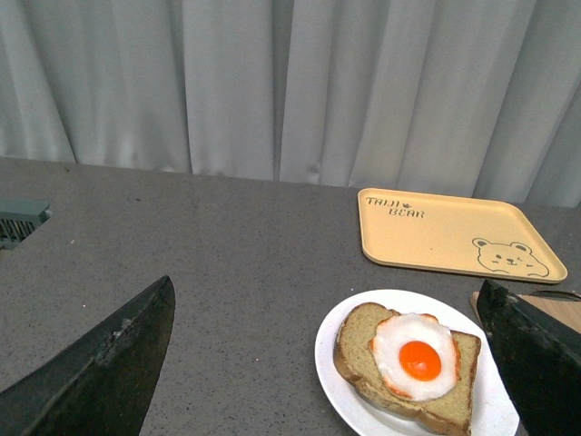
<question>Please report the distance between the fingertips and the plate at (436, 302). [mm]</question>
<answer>413</answer>
